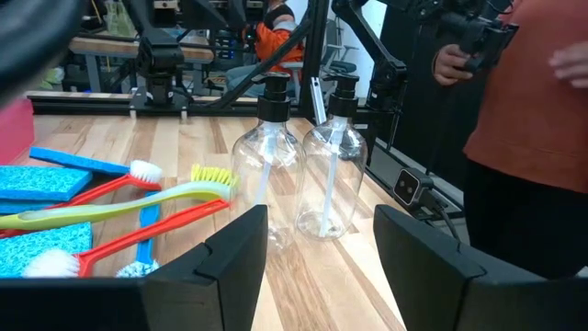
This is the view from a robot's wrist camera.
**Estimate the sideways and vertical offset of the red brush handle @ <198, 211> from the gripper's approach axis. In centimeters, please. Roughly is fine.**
left 12 cm / down 11 cm

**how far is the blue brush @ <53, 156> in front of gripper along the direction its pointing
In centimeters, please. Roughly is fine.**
28 cm

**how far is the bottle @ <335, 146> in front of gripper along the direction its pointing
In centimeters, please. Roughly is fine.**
20 cm

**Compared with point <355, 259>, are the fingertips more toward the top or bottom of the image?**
top

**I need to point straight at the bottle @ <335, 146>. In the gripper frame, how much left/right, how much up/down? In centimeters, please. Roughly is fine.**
right 3 cm / down 3 cm

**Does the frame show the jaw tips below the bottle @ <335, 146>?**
yes

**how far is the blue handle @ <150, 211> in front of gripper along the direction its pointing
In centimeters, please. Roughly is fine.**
21 cm

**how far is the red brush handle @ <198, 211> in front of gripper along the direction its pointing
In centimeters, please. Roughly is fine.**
21 cm

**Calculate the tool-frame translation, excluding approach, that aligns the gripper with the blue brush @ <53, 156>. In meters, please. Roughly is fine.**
left 0.34 m / down 0.07 m

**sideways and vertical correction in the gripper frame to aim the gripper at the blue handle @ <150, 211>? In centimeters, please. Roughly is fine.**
left 18 cm / down 11 cm

